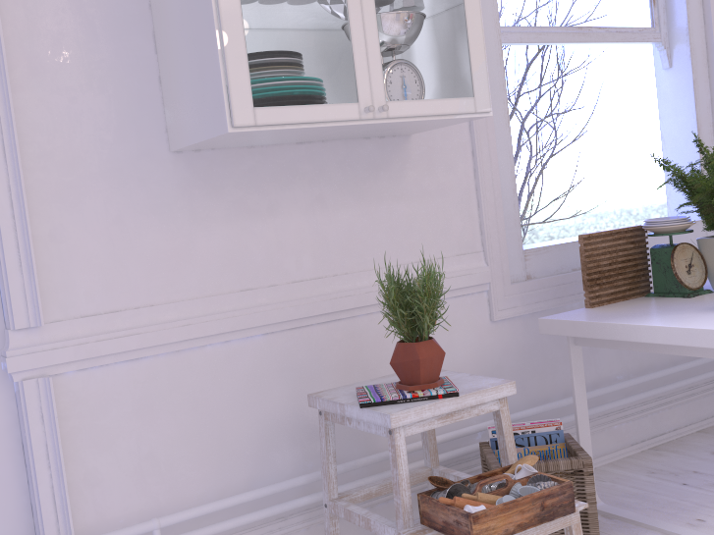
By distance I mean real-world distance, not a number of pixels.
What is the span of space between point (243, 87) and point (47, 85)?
0.54 metres

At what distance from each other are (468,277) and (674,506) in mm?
944

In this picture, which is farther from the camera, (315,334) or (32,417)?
(315,334)

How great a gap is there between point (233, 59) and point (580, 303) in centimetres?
173

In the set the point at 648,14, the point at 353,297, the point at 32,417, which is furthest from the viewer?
the point at 648,14

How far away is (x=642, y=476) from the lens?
300 centimetres

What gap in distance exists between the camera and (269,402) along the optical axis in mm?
2523

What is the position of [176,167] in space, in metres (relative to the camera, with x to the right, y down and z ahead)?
(-0.50, -0.27, 2.37)

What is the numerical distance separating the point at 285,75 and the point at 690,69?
2.18 m

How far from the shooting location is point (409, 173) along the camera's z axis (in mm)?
2797

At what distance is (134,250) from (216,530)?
0.79m

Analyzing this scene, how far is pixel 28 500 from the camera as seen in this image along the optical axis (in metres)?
2.20

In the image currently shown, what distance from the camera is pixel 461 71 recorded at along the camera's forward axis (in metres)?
2.40

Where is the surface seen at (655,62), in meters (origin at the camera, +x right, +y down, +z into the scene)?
(1.27, -0.87, 3.76)

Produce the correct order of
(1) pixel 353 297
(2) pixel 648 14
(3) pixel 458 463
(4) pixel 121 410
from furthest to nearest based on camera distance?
(2) pixel 648 14, (3) pixel 458 463, (1) pixel 353 297, (4) pixel 121 410

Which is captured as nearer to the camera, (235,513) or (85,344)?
(85,344)

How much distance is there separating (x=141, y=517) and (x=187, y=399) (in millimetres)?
335

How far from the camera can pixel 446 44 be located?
238 centimetres

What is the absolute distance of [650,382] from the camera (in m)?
3.42

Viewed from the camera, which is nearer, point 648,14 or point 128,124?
point 128,124

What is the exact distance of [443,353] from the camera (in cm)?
220

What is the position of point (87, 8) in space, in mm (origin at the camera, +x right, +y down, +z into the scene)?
(-700, -674, 2244)

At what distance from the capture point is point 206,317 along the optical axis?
2.40 metres
